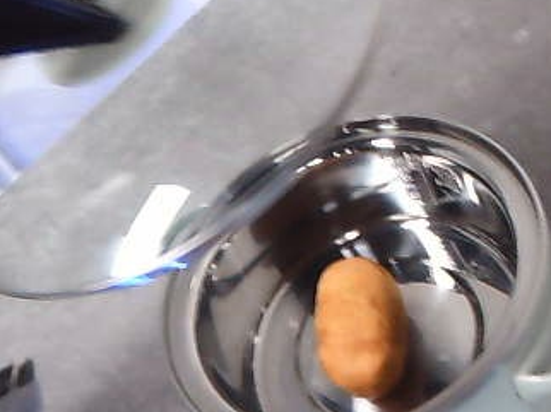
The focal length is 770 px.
remaining gripper advance to the potato at pixel (x=361, y=327) (cm)	29
TCP lateral offset to the potato at pixel (x=361, y=327) (cm; positive means right)	3
